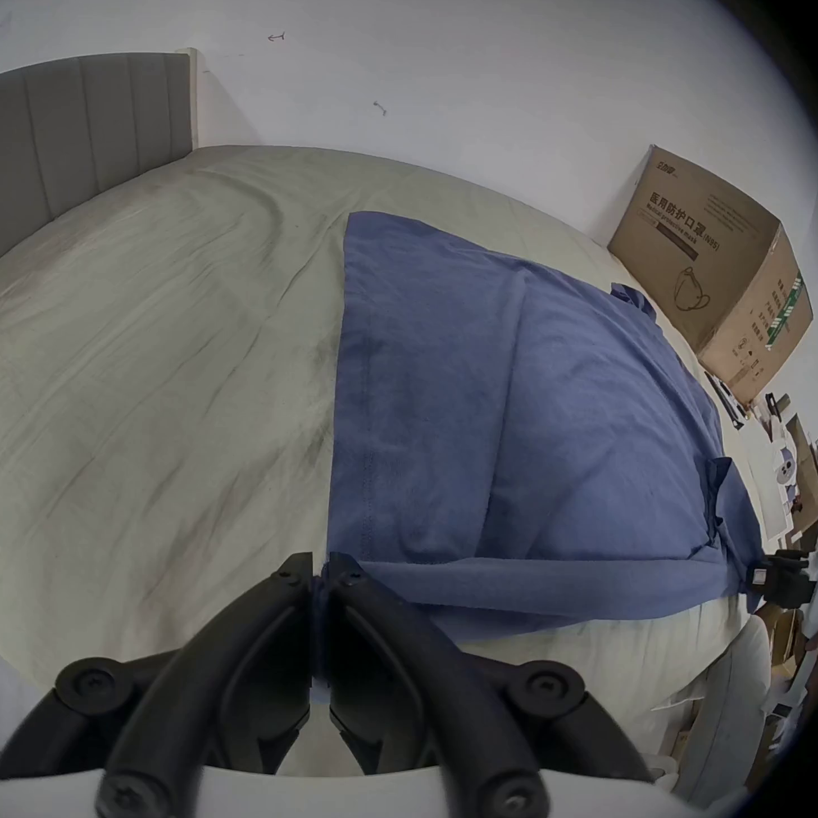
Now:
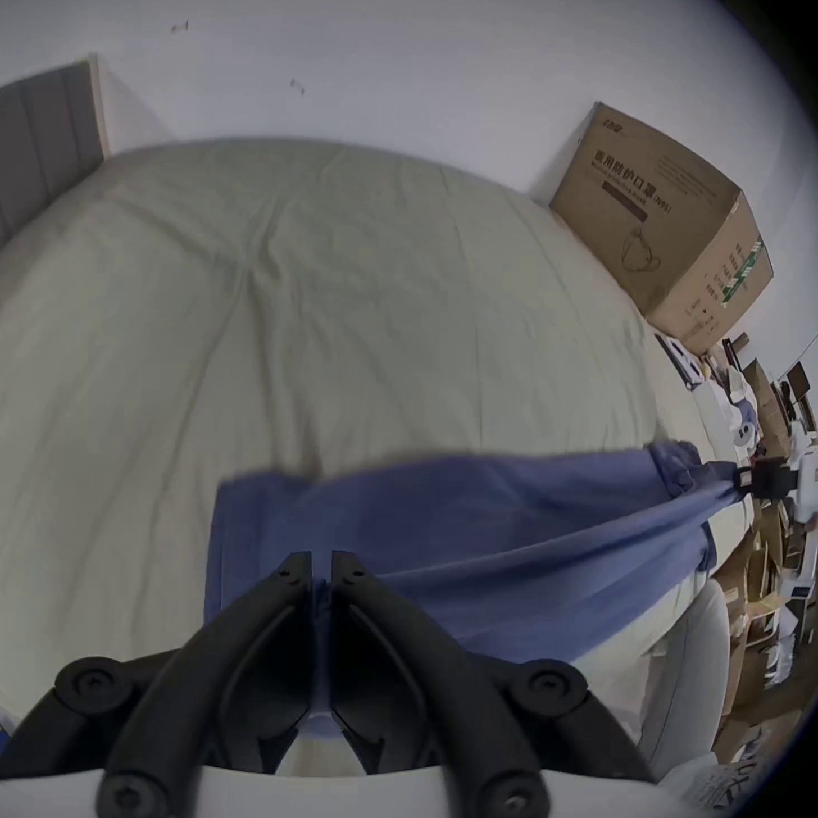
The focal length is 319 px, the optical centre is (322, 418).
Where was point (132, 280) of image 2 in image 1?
[223, 223]
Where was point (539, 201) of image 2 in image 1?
[597, 242]
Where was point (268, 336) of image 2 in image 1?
[355, 275]
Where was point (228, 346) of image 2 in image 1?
[316, 276]
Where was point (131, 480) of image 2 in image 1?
[196, 359]
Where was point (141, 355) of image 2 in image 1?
[228, 271]
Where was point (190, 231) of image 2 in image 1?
[280, 200]
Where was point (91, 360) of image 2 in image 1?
[175, 270]
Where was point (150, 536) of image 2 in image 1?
[204, 410]
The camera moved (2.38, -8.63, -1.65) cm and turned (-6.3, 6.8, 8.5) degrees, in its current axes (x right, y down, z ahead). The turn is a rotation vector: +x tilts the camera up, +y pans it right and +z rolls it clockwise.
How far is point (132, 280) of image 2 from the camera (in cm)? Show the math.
Same point in image 1: (223, 223)
Lens distortion: too large to triangulate
Estimated depth ≈ 29.2 cm
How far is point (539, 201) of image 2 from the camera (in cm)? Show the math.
Same point in image 1: (597, 242)
Lens distortion: too large to triangulate
Estimated depth ≈ 78.2 cm
